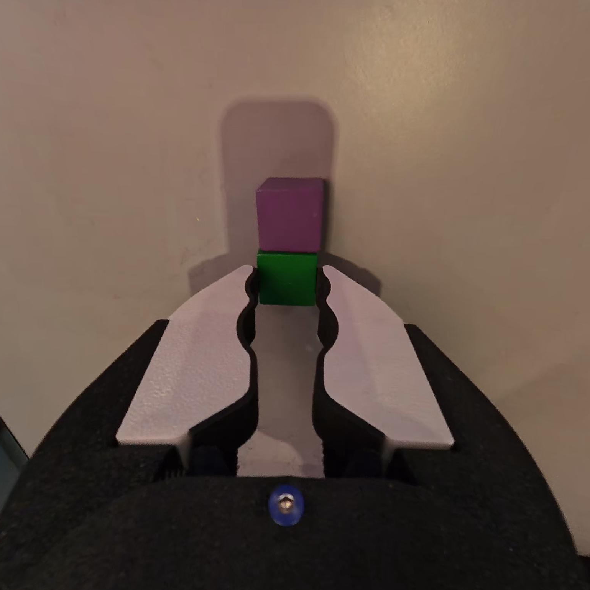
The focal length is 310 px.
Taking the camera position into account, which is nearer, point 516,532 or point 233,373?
point 516,532

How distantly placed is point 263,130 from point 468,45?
7.8cm

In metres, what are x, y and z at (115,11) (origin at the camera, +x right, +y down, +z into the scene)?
(-0.067, -0.106, 0.112)

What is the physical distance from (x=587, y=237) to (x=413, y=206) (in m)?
0.075

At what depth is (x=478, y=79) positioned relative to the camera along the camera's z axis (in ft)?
0.364

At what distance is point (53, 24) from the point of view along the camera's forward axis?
0.379 feet

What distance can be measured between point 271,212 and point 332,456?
0.619 ft

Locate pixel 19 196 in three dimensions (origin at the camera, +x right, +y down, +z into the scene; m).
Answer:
(-0.141, -0.050, 0.153)

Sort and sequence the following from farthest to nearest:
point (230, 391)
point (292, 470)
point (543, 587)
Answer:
point (292, 470)
point (230, 391)
point (543, 587)

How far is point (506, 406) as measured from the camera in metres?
0.187

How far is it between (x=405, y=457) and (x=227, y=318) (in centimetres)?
5.9

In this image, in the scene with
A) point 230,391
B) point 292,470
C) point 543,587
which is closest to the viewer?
point 543,587

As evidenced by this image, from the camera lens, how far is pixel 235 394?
0.236 ft

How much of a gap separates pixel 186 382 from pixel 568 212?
0.527 feet

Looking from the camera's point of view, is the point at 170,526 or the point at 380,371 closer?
the point at 170,526

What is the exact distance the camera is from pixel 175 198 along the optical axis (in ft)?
0.478

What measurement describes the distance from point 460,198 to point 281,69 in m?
0.089

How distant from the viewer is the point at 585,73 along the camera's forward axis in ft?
0.350

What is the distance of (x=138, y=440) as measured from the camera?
6.2 cm

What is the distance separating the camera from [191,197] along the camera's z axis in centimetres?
14.5

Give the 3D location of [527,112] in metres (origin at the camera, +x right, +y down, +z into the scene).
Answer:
(0.086, -0.068, 0.114)

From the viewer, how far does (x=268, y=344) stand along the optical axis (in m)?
0.185

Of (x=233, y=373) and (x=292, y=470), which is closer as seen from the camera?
(x=233, y=373)
